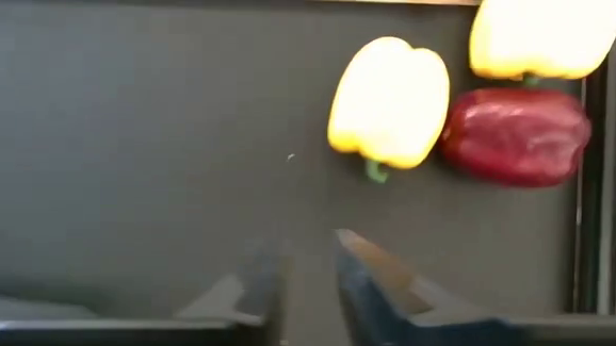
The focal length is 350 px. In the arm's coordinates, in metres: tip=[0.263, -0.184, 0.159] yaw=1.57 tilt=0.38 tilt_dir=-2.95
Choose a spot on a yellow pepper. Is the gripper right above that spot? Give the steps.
Yellow pepper: pixel (389, 101)
Where the gripper would land: (315, 216)
Gap right in the picture ≈ 0.047 m
Gap up in the picture ≈ 0.078 m
Picture right, in the arm's axes = (cos(yaw), sin(yaw)) = (cos(1.57), sin(1.57)) = (0.001, 1.000)
Picture up, in the arm's axes = (-sin(yaw), cos(yaw)) = (-1.000, 0.001)
Move = gap right × picture right + gap up × picture up = 0.047 × (0.001, 1.000) + 0.078 × (-1.000, 0.001) = (-0.078, 0.047) m
Goal = tip + move = (0.263, -0.184) + (-0.078, 0.047) = (0.185, -0.137) m
Distance to move = √((-0.078)² + 0.047²) = 0.091 m
Lined up (within 0.02 m)? 0.091 ≥ 0.02, so no
